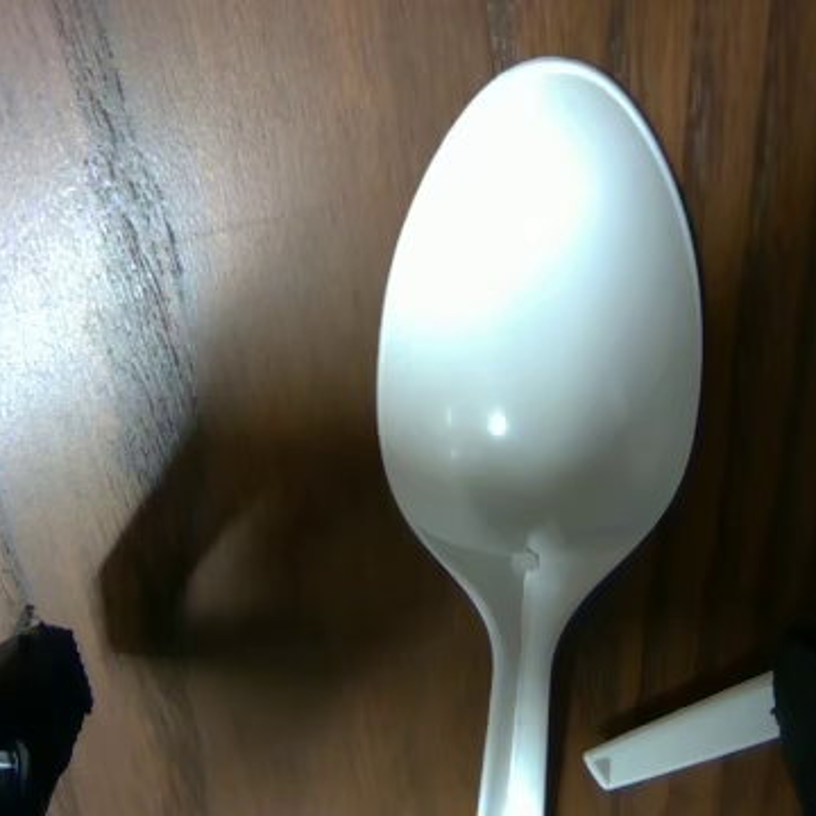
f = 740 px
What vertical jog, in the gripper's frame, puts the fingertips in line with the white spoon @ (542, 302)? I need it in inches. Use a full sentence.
For the arm to point straight at the white spoon @ (542, 302), its up/down shift in the end effector's frame is 1.8 inches up.
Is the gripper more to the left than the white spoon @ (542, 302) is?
yes
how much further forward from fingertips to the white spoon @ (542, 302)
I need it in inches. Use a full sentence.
To be level with the white spoon @ (542, 302), the gripper must still advance 0.4 inches.
